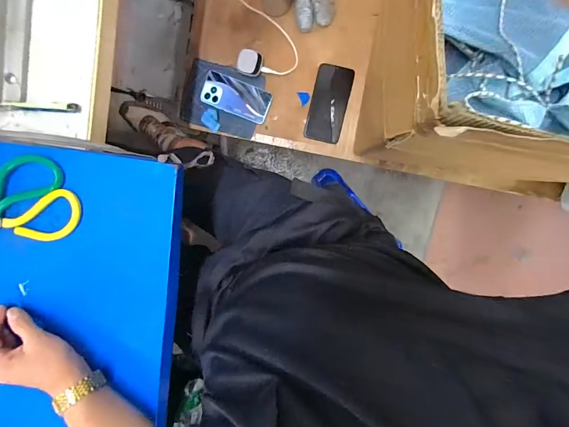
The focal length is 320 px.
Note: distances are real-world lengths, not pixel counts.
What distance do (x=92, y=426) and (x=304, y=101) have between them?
0.72 meters

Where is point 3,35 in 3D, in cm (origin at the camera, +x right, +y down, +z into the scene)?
(-33.8, -21.4, 38.1)

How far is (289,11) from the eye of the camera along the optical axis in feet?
2.49

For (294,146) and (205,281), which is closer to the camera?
(205,281)

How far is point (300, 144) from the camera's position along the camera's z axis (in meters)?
0.82

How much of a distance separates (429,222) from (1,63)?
1224mm

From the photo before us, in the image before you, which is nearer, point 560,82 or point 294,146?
point 560,82

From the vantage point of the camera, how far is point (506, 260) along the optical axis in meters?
1.16

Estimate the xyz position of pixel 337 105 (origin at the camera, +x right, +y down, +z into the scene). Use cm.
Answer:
(12.9, -26.5, 79.3)

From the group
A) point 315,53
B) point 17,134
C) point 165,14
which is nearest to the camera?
point 17,134

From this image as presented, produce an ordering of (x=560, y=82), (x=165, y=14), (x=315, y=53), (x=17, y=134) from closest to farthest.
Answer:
(x=17, y=134) → (x=560, y=82) → (x=315, y=53) → (x=165, y=14)

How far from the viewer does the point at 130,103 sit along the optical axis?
990 millimetres

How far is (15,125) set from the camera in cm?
41.0

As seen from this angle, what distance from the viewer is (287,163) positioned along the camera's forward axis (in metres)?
1.21

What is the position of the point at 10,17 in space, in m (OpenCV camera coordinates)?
(-0.331, -0.238, 0.383)

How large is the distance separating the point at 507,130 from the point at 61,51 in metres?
0.62

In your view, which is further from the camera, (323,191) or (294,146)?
(294,146)

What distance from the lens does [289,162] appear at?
120.6 cm

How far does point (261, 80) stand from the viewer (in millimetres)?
781

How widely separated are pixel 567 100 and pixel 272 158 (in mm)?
883

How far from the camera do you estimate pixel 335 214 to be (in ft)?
1.56

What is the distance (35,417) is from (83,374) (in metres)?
0.43

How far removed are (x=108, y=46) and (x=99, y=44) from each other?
18mm
